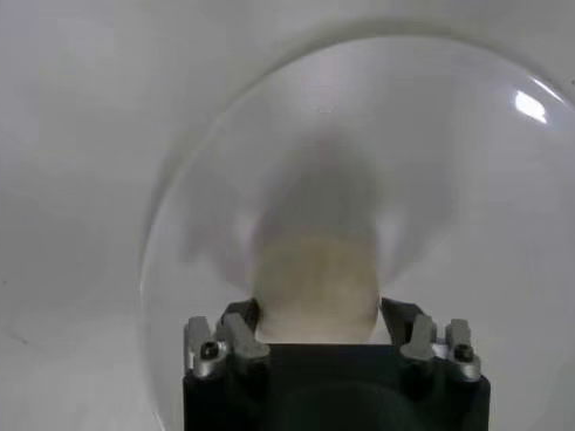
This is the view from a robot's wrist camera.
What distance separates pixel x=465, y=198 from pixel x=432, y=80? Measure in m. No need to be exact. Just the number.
0.08

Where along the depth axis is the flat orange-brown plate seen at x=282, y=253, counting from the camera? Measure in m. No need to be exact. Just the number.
No flat orange-brown plate visible.

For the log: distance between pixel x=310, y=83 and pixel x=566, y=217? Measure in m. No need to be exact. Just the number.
0.19

